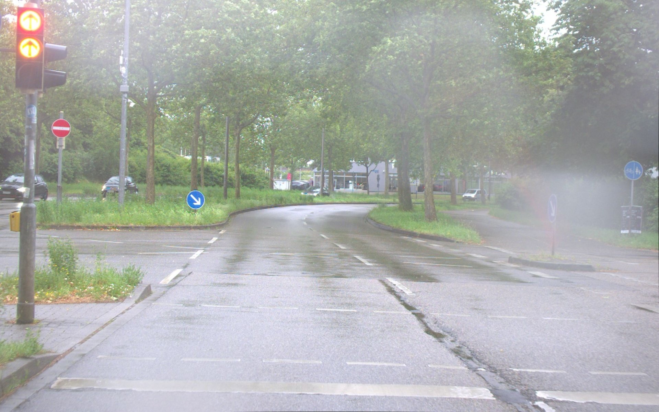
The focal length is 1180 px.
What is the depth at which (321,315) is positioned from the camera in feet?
44.7

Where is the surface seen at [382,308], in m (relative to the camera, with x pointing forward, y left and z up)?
(14.97, -0.70, -1.34)

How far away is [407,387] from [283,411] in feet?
4.96

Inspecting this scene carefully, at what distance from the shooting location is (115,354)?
10345mm

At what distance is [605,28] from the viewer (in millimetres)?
47976

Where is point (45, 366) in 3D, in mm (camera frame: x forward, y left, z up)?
(9019, 2160, -1252)

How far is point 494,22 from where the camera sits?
138ft

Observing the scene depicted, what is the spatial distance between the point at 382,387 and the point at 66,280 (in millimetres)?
6955

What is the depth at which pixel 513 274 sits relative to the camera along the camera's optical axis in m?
21.6

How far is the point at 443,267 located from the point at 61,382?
47.7 feet

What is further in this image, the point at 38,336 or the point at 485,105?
the point at 485,105

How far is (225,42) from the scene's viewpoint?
46852 mm

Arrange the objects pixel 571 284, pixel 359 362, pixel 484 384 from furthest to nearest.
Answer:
pixel 571 284 > pixel 359 362 > pixel 484 384

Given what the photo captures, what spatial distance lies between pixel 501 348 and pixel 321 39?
125ft

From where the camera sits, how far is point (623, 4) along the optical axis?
154 ft

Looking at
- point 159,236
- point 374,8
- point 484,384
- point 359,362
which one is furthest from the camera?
point 374,8

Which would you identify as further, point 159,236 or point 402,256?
point 159,236

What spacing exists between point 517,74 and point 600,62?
4.94 m

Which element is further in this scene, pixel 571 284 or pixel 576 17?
pixel 576 17

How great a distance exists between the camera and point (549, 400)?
347 inches

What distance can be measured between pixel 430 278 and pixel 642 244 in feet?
58.0

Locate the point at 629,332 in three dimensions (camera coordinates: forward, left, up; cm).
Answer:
(1362, -350, -150)

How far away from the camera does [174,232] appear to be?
32918 millimetres
